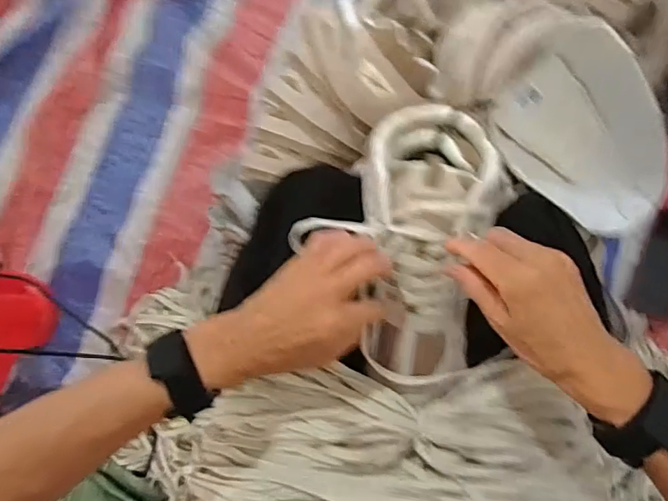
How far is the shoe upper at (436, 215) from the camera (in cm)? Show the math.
Endpoints: (438, 103), (435, 384)
True size ≈ 22.8 cm
Size in the image = √((438 − 435)² + (384 − 103)²) = 281 px
Focal length ≈ 520 px
Depth = focal length × true size ÷ size in the image = 520 × 22.8 ÷ 281 = 42.2 cm
